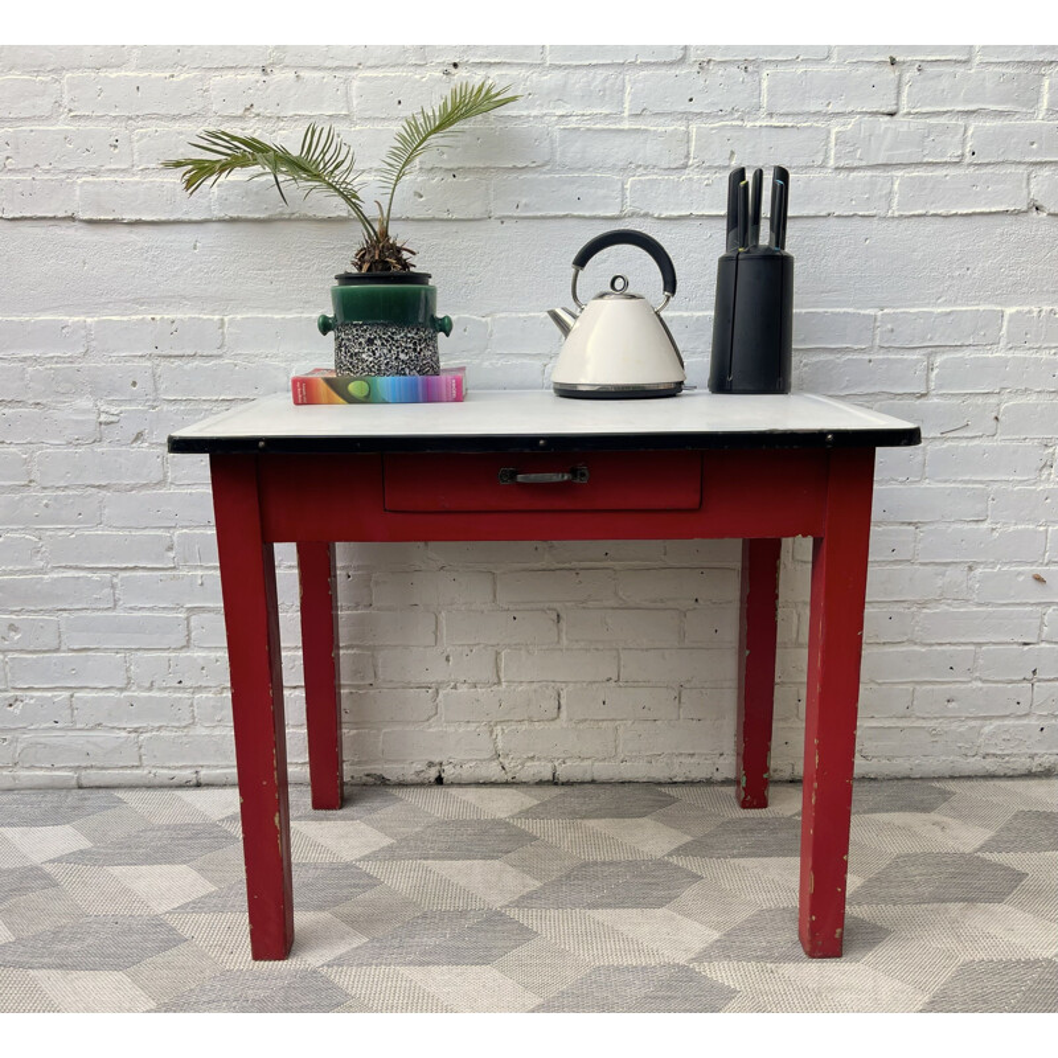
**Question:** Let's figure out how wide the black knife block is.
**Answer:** approx. 0.12 m

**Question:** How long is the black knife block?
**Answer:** approx. 0.21 m

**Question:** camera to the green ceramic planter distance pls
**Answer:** approx. 2.18 m

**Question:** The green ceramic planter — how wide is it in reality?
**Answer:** approx. 0.19 m

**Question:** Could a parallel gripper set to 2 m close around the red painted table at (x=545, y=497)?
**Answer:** yes

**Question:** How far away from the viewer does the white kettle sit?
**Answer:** approx. 2.13 m

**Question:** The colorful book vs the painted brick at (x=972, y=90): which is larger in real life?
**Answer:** the colorful book

